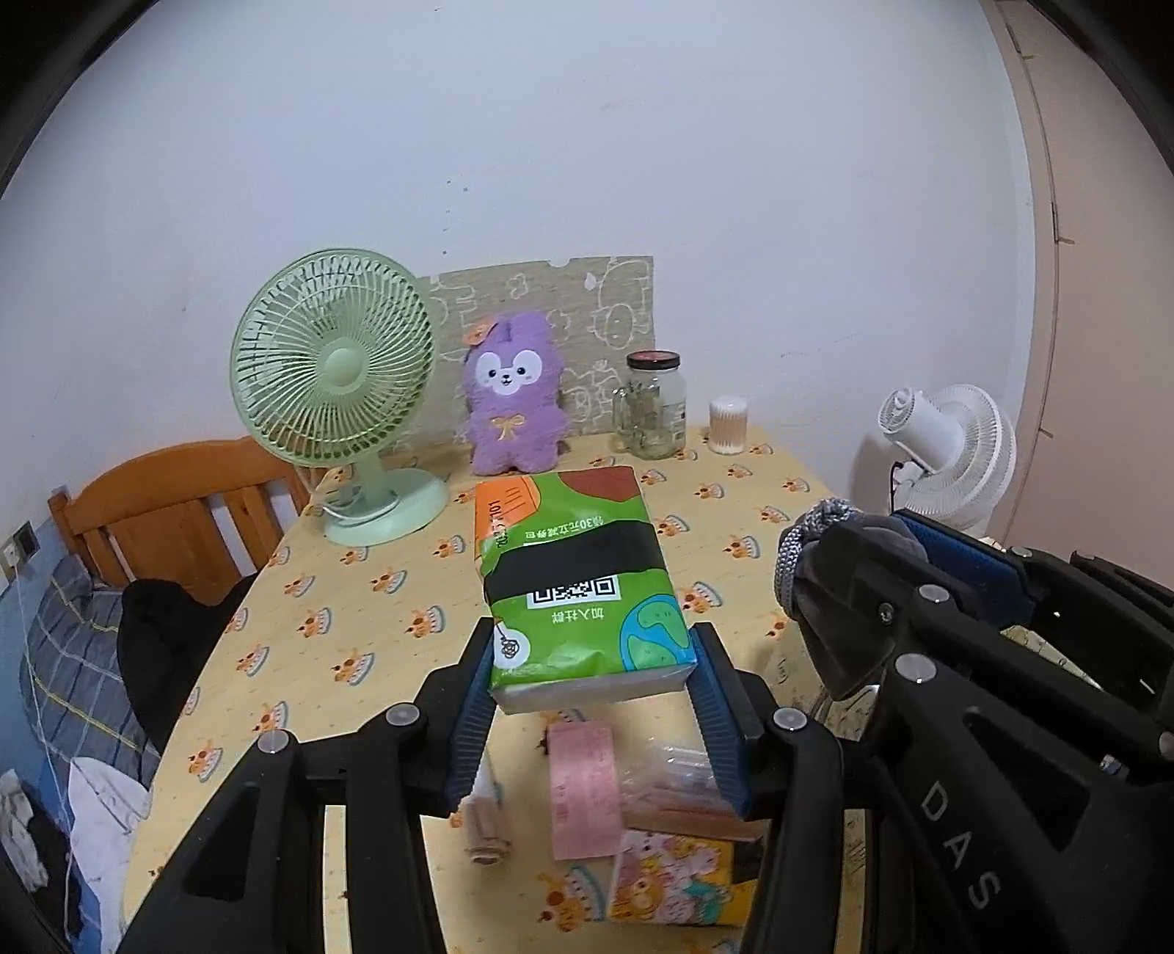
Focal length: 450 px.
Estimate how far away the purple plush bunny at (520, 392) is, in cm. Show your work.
Real size ≈ 12.7 cm
Endpoints: (467, 398), (559, 389)
Size in the image = √((559 − 467)² + (398 − 389)²) = 92 px
Distance = focal length × real size / size in the image = 450 × 12.7 / 92 = 62.1 cm
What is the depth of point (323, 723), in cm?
27.0
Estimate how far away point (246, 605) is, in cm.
38.3
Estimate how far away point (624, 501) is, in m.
0.135
